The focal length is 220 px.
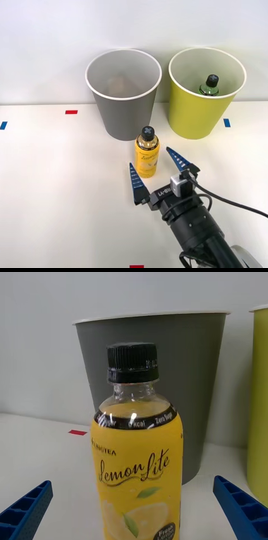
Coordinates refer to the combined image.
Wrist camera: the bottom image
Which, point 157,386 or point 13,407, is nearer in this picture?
point 157,386

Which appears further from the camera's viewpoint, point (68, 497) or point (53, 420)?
point (53, 420)

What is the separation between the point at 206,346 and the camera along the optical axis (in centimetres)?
25.0

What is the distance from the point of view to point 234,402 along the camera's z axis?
389 millimetres

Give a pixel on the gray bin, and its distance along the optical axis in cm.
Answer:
(168, 387), 25.3 cm

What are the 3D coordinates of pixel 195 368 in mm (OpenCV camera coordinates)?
(71, -43, 254)

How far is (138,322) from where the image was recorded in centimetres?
22.0

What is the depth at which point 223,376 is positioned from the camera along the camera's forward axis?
0.38 m

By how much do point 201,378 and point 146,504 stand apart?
0.584 feet

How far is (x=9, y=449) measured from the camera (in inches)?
17.78

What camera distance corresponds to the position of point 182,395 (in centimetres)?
26.1

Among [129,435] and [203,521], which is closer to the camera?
[129,435]

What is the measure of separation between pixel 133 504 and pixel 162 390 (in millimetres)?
148

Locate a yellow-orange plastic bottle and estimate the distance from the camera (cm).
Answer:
[140,487], 12.8 cm

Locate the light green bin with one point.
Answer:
[258,404]

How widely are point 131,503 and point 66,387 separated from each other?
451 mm

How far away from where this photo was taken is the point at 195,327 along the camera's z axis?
0.23m

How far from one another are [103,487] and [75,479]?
22.9 centimetres

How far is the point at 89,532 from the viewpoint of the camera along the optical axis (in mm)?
246

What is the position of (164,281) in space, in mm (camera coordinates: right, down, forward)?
(50, -201, 366)
